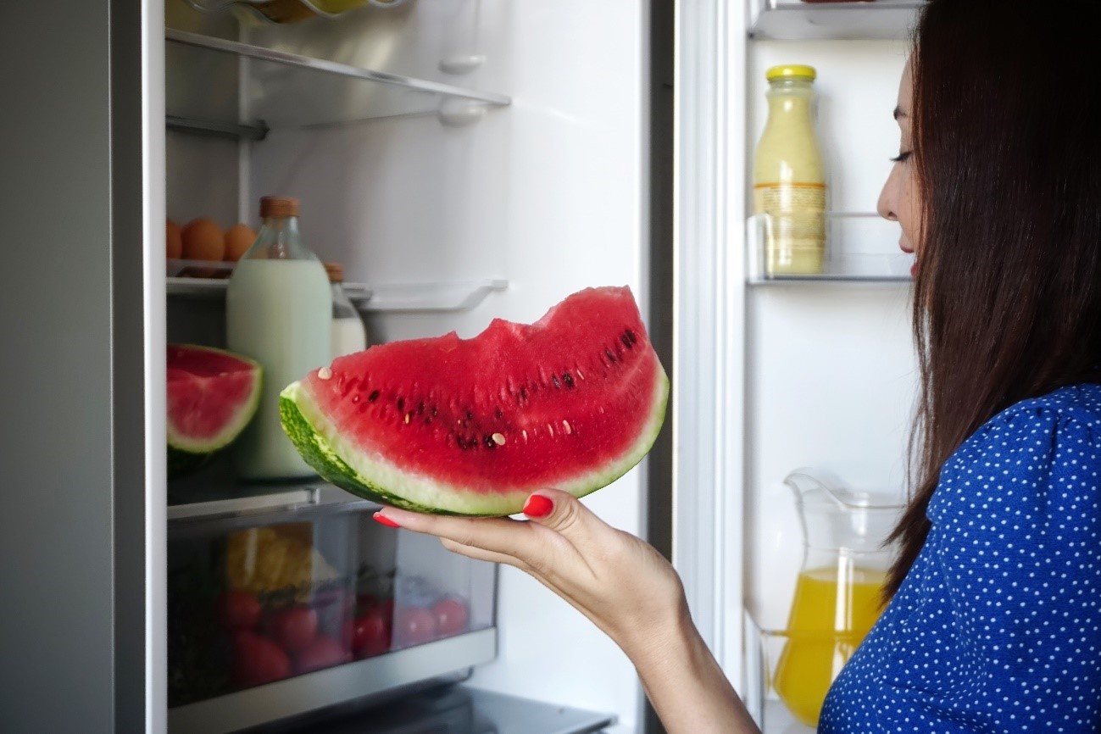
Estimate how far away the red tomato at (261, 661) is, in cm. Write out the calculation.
Edge pixels: (235, 661), (290, 661)
Real span ≈ 6.1 cm
Span in pixels = 290 - 235 = 55 px
Focal length ≈ 1110 px
Distance from the camera = focal length · real span / span in pixels = 1110 · 6.1 / 55 = 123.1 cm
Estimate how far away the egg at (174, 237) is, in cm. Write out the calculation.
Edge pixels: (173, 221), (173, 259)
Real span ≈ 4.4 cm
Span in pixels = 259 - 221 = 38 px
Distance from the camera = focal length · real span / span in pixels = 1110 · 4.4 / 38 = 128.5 cm
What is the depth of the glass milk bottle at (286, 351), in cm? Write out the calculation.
Edge pixels: (277, 197), (277, 480)
Real span ≈ 32.6 cm
Span in pixels = 480 - 197 = 283 px
Distance from the camera = focal length · real span / span in pixels = 1110 · 32.6 / 283 = 127.9 cm
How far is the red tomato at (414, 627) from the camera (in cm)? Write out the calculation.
Edge pixels: (393, 627), (436, 627)
Real span ≈ 5.5 cm
Span in pixels = 436 - 393 = 43 px
Distance from the camera = focal length · real span / span in pixels = 1110 · 5.5 / 43 = 142.0 cm
